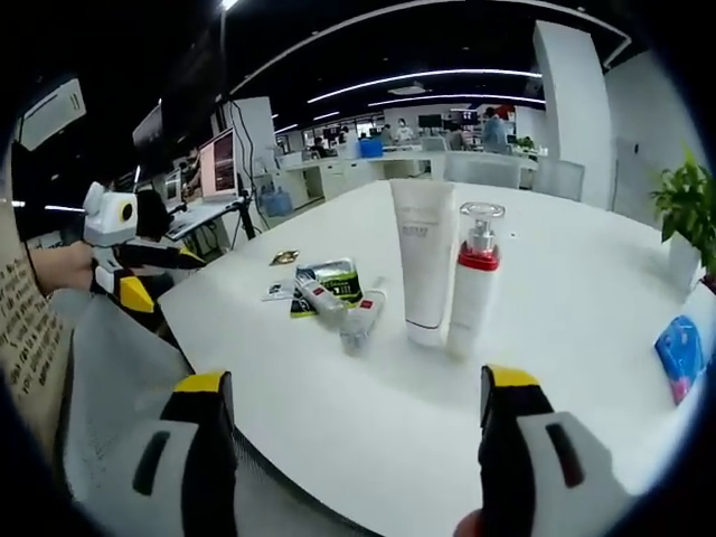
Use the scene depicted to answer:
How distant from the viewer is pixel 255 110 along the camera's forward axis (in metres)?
3.690

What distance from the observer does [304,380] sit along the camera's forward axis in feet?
0.790

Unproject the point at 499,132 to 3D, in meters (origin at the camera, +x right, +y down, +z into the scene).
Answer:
(2.294, -2.165, 2.787)

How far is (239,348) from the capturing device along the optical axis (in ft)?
0.967

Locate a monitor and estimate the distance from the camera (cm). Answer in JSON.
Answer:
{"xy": [217, 163], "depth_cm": 65.4}

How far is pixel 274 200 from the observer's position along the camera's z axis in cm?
347.9

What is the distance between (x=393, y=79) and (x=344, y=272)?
5278 mm

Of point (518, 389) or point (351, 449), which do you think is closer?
point (518, 389)

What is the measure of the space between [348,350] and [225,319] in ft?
0.770

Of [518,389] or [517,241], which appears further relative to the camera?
[517,241]

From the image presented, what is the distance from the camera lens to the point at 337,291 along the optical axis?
1.256 feet

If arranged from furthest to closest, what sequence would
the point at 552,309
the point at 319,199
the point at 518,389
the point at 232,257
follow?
the point at 319,199 > the point at 232,257 > the point at 552,309 > the point at 518,389

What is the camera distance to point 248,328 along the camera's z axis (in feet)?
1.093

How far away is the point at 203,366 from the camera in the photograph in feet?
0.872

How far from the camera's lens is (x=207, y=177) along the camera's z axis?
0.723 meters

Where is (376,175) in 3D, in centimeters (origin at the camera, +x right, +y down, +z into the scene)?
(25.0, -113.6, 272.1)

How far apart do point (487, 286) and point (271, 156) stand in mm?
4220

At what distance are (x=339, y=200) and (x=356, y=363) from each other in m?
0.776

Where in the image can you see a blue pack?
(681, 356)
